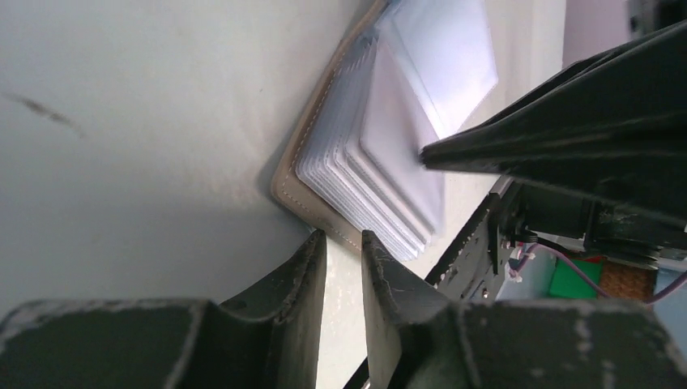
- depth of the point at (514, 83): 35.0 centimetres
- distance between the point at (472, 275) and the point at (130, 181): 29.3 centimetres
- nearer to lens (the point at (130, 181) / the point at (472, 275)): The point at (130, 181)
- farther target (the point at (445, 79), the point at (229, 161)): The point at (445, 79)
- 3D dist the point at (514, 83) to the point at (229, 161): 33.1 centimetres
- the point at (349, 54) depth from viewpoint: 14.8 centimetres
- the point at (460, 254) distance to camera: 28.6 centimetres
